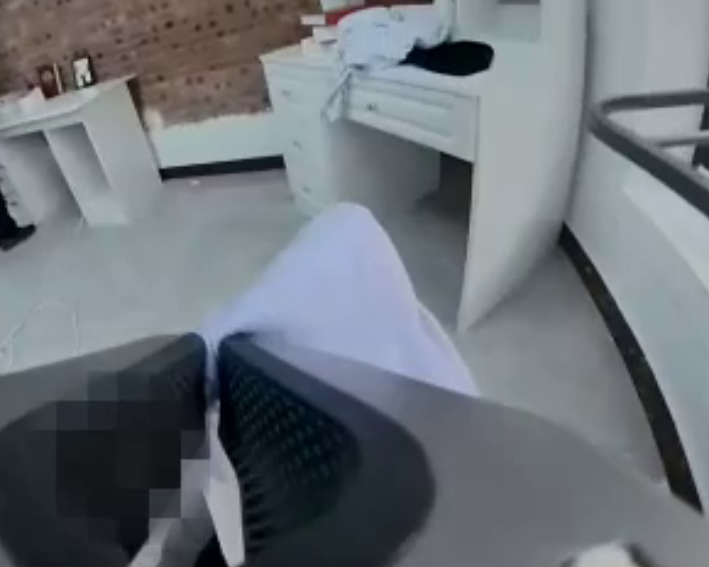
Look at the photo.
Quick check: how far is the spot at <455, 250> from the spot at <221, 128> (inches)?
56.4 in

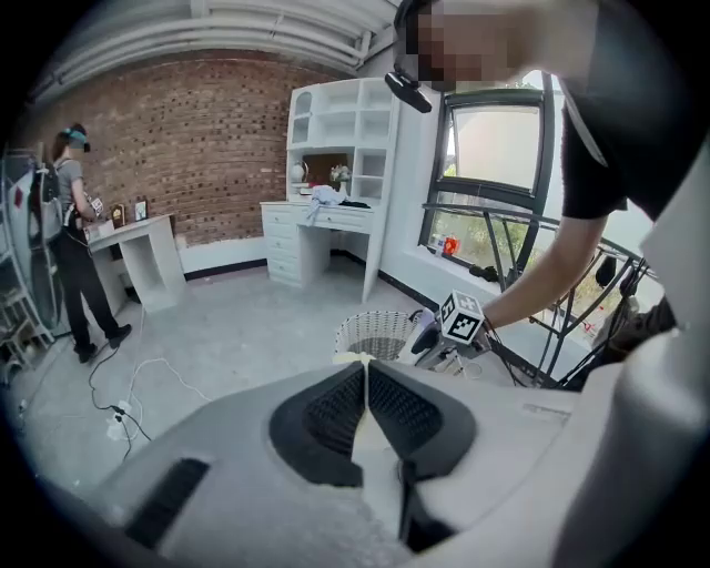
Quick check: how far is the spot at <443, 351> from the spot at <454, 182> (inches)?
58.8 in

